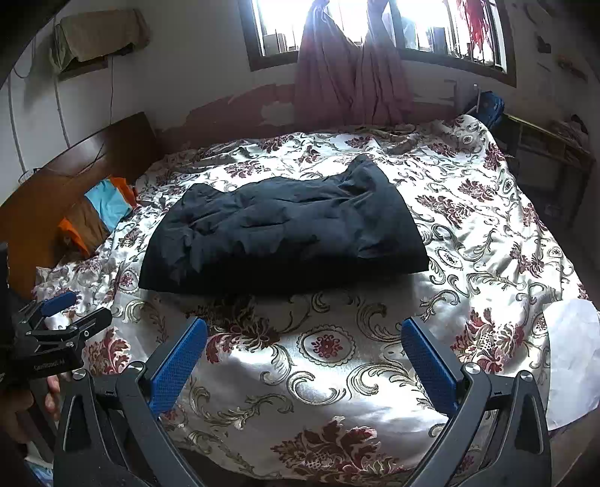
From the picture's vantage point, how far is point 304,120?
4.003 feet

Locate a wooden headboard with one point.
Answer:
(75, 169)

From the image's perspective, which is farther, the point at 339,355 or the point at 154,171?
the point at 154,171

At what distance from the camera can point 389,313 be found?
313mm

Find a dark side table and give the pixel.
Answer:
(545,152)

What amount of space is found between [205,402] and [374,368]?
25.0 cm

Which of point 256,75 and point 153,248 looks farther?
point 256,75

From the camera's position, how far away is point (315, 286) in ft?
1.128

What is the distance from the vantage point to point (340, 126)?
3.919ft

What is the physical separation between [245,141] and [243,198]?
0.895 meters

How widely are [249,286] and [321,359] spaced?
15.9cm

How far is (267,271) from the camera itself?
1.123 feet

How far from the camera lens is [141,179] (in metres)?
1.140

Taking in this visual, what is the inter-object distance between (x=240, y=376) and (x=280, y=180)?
40.1cm

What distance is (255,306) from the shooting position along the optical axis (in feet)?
1.245

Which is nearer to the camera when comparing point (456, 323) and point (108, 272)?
point (456, 323)

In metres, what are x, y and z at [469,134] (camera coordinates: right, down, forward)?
(0.826, -0.590, 0.815)

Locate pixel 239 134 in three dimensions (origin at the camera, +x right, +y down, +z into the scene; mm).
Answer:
(-420, -778, 1332)

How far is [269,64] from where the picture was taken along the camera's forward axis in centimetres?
101.3
